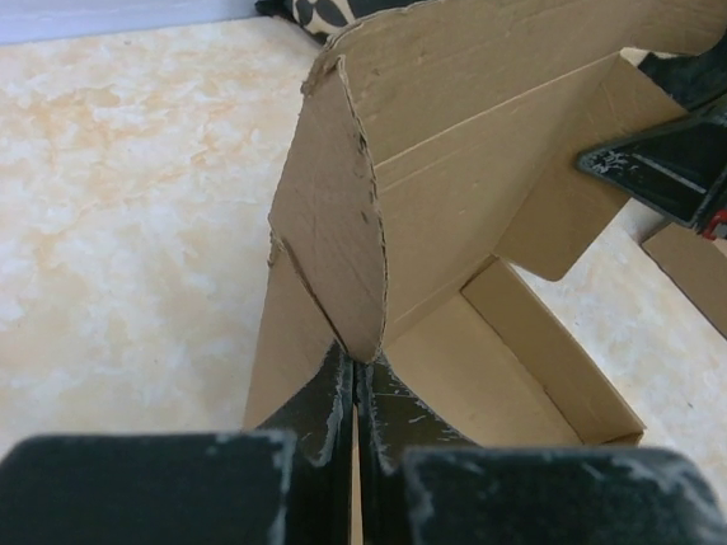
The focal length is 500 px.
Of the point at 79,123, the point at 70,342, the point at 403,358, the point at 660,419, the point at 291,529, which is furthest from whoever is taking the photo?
the point at 660,419

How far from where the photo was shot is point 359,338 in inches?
5.06

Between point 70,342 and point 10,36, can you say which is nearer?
point 70,342

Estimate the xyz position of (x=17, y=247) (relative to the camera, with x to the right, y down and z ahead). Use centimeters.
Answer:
(-25.2, -1.9, 35.6)

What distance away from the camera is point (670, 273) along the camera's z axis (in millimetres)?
585

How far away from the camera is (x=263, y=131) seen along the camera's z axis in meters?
0.492

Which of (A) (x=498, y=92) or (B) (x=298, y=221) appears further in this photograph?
(A) (x=498, y=92)

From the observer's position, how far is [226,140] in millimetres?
471

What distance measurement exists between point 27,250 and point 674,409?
1.930 ft

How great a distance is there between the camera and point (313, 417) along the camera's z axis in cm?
8.7

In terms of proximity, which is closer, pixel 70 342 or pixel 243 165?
pixel 70 342

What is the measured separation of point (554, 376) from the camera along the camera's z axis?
16.43 inches

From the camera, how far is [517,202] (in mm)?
350

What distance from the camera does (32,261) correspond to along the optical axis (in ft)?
1.164

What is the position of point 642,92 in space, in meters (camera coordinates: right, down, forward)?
(0.160, -0.104, 0.286)

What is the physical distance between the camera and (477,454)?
3.3cm

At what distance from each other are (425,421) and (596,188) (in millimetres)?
296

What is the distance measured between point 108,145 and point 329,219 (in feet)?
1.252

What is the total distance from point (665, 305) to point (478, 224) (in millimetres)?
369

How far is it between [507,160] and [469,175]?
0.038 meters

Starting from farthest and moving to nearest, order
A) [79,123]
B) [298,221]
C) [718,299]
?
1. [718,299]
2. [79,123]
3. [298,221]

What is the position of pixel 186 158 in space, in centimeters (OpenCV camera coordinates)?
(-15.9, -10.3, 44.5)

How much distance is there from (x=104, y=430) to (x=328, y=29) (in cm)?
45.6
